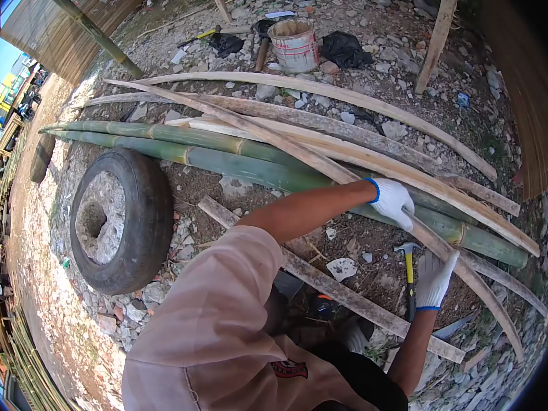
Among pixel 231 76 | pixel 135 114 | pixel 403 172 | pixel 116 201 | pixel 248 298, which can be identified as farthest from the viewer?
pixel 135 114

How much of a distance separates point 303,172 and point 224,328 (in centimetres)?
48.0

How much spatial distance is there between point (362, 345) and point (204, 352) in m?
0.577

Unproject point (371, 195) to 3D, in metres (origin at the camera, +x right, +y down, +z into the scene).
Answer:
(0.187, -0.019, 0.375)

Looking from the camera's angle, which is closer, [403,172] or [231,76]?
[403,172]

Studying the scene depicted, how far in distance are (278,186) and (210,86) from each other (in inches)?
24.43

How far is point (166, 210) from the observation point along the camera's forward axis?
65.6 cm

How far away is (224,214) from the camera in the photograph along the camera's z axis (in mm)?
645

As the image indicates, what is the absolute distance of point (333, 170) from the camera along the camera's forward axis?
1.552ft

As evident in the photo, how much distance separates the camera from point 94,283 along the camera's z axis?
535 millimetres

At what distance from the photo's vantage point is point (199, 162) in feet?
2.070

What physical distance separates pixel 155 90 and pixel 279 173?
27.04 inches

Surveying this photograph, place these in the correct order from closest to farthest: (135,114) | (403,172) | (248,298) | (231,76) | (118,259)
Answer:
(248,298) → (403,172) → (118,259) → (231,76) → (135,114)

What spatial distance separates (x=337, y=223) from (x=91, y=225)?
0.946 metres

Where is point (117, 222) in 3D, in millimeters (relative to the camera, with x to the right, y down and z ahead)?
(-542, 63, 585)

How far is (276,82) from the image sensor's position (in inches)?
27.64

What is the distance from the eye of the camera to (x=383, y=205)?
0.393 m

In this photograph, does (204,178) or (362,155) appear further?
(204,178)

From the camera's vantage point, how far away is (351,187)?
36.0cm

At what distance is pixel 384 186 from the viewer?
38.4 centimetres

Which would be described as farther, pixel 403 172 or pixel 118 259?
pixel 118 259

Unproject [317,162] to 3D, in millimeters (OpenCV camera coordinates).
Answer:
(104, -102, 489)

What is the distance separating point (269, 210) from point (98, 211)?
0.858 m
